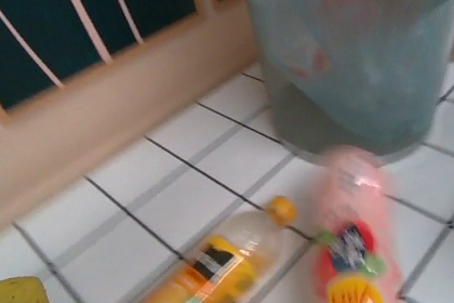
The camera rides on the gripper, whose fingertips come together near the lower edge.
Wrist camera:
Looking at this frame, how far are the fingertips from the pink bottle located at 358,277 in cm? Reply in plain English.

About 24.6 cm.

